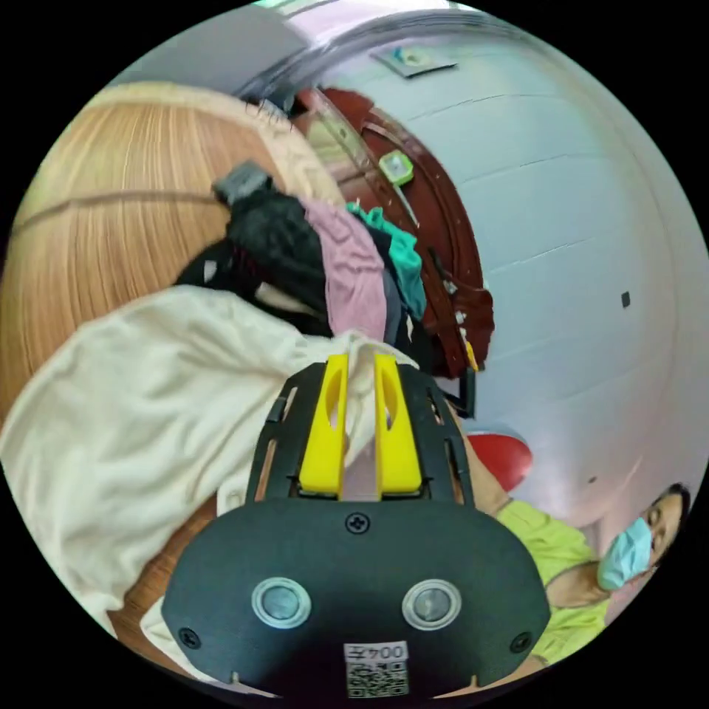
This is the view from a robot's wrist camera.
In camera coordinates, the spot at (278, 207) has a depth of 34.4 centimeters.
The spot at (334, 217) sits 46.5 centimeters from the camera.
When the spot at (181, 280) and the spot at (245, 280) are compared by camera distance, the farther is the spot at (245, 280).
Straight-line distance, the spot at (334, 217) to the spot at (278, 207): 16.9 centimeters.
